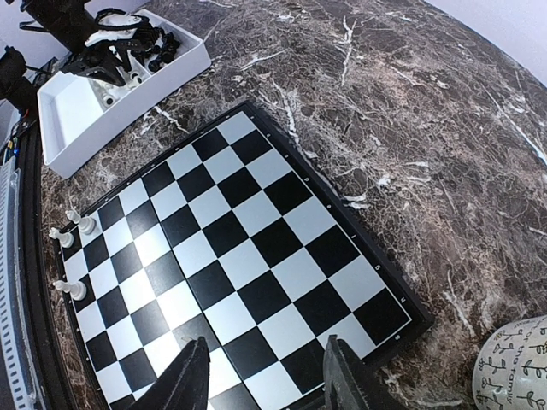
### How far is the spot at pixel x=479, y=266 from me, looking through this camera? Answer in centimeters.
About 20cm

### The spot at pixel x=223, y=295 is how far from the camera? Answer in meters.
About 0.22m

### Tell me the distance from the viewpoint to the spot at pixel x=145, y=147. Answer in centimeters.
About 33cm

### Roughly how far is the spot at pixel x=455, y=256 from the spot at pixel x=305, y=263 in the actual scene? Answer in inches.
About 5in

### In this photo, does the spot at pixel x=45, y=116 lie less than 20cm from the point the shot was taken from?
No

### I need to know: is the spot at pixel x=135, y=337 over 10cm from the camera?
Yes

